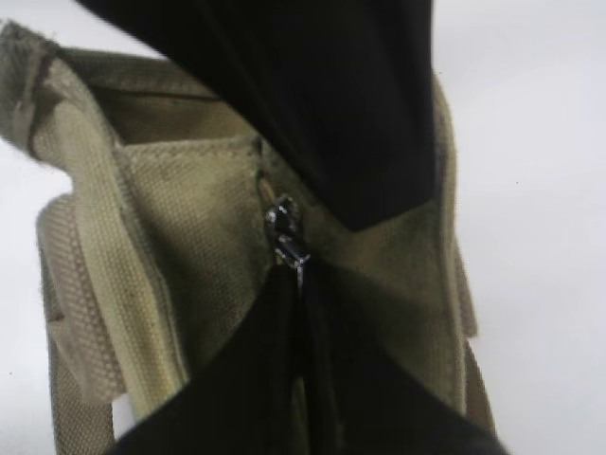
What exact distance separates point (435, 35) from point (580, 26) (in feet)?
0.356

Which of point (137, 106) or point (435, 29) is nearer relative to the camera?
point (137, 106)

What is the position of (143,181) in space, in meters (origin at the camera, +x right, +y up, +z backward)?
(-0.038, 0.007, -0.111)

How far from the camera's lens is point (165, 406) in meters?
0.066

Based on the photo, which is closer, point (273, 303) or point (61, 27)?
point (273, 303)

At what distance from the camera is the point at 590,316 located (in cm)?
30.4

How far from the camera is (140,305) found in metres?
0.108

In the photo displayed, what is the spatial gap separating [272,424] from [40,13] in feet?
1.077

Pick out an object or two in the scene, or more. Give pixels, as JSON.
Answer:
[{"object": "zipper", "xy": [287, 237]}]

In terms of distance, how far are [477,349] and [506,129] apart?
5.77 inches

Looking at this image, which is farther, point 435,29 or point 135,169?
point 435,29

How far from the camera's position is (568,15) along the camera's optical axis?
334 millimetres

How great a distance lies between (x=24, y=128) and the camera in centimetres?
11.1

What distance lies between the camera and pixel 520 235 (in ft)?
1.007

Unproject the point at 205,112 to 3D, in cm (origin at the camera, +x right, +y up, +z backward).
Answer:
(-2.7, 2.7, -12.8)

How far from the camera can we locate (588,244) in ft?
1.022

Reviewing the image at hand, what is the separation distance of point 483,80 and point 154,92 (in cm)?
26.2

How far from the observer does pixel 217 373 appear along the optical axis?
0.245ft
